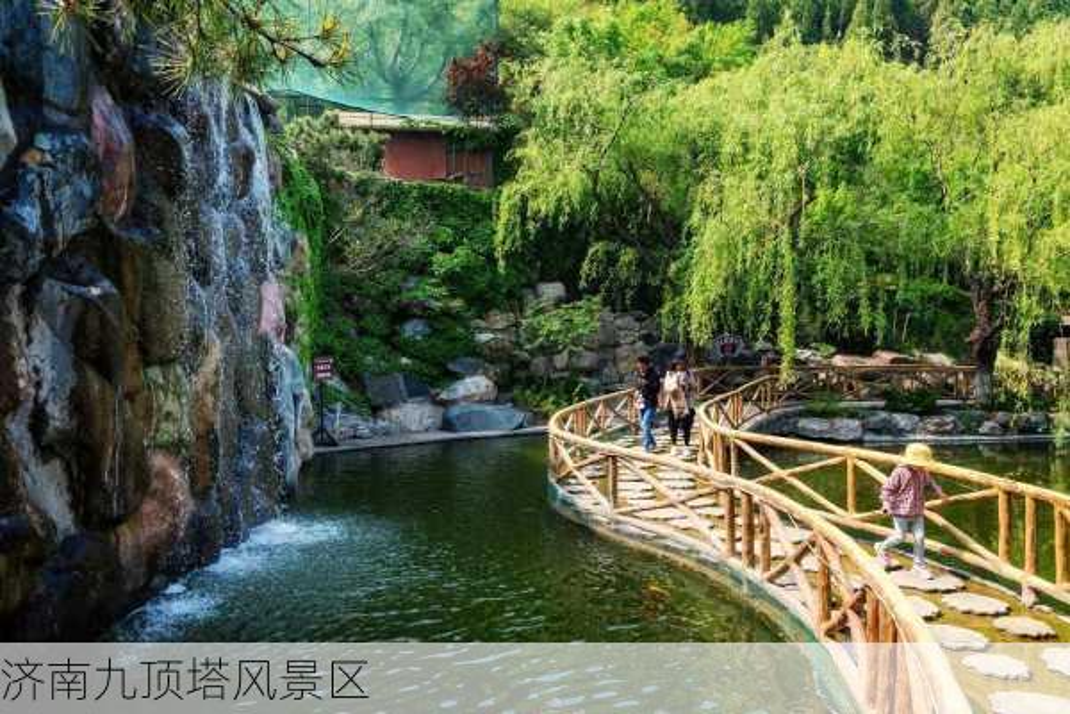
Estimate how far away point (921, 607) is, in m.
7.160
